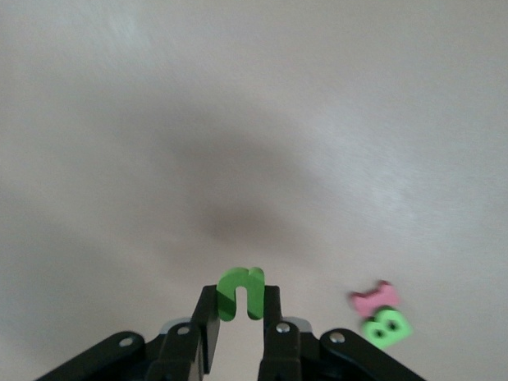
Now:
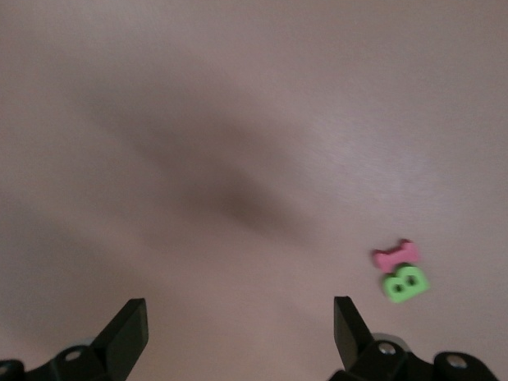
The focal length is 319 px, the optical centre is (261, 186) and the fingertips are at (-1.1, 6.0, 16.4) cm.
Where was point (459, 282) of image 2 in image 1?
[444, 326]
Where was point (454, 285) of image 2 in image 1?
[439, 329]
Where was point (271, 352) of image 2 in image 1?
out of view
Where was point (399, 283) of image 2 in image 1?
[379, 328]
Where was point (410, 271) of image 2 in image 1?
[391, 315]
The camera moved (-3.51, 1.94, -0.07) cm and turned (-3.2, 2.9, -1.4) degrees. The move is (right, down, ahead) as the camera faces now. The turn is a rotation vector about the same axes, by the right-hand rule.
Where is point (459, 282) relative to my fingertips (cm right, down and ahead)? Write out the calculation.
In image 1: (444, 326)
Lens distortion: small
With the camera's turn undone = (444, 326) rotated by (3.2, -2.9, 1.4) degrees = (416, 306)
Shift in x = 416 − 459 = -43 px
Pixels from centre = 416 − 261 = 155 px
Depth = (focal length × move right − pixels from centre × move ahead) ÷ shift = (319 × (-3.51) − 155 × (-0.07)) ÷ (-43) = (-1119.69 − (-10.85)) ÷ (-43) = -1108.84 ÷ (-43) = 25.8 cm
Right of the camera ≈ 16.2 cm
Down from the camera ≈ 7.9 cm
From the fingertips = (right, down, depth) − fingertips = (16.2, 7.9, 25.8) − (-1.1, 6.0, 16.4) = (17.3, 1.9, 9.4) cm
Between the fingers? no
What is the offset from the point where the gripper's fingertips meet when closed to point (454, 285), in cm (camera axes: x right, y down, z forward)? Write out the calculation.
In image 1: (439, 329)
Lens distortion: small
With the camera's turn undone = (439, 329) rotated by (3.2, -2.9, 1.4) degrees = (412, 309)
Shift in x = 412 − 454 = -42 px
Pixels from centre = 412 − 261 = 151 px
Depth = (focal length × move right − pixels from centre × move ahead) ÷ shift = (319 × (-3.51) − 151 × (-0.07)) ÷ (-42) = (-1119.69 − (-10.57)) ÷ (-42) = -1109.12 ÷ (-42) = 26.4 cm
Right of the camera ≈ 16.1 cm
Down from the camera ≈ 8.3 cm
From the fingertips = (right, down, depth) − fingertips = (16.1, 8.3, 26.4) − (-1.1, 6.0, 16.4) = (17.2, 2.3, 10.0) cm
Between the fingers? no
